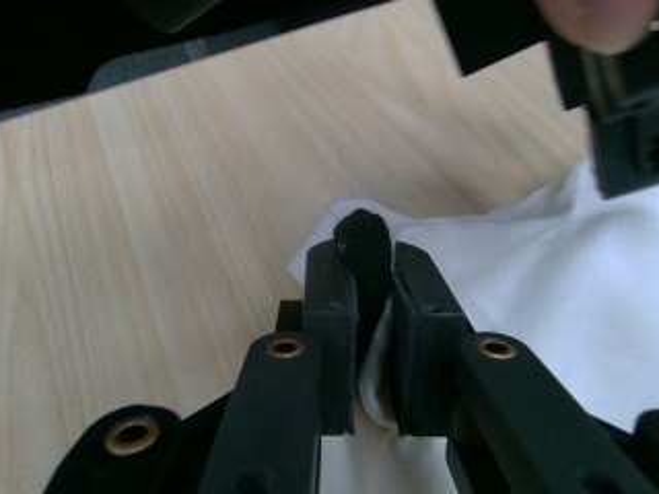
How far off is the spot at pixel (x=11, y=278) from whoever took this picture?
A: 16 cm
B: 10 cm
Answer: A
The spot at pixel (x=71, y=38) or the spot at pixel (x=309, y=206): which one is nearer the camera?
A: the spot at pixel (x=71, y=38)
B: the spot at pixel (x=309, y=206)
Answer: B
What is the depth value of the spot at pixel (x=54, y=213)?
A: 11 cm
B: 26 cm
C: 7 cm
D: 17 cm
Answer: D
As seen in the photo, which lies farther from the camera: the spot at pixel (x=641, y=204) or the spot at pixel (x=600, y=367)?
A: the spot at pixel (x=641, y=204)
B: the spot at pixel (x=600, y=367)
Answer: A
Between the spot at pixel (x=309, y=206) and the spot at pixel (x=600, y=367), what's the distance?
A: 11 cm
B: 24 cm
Answer: A
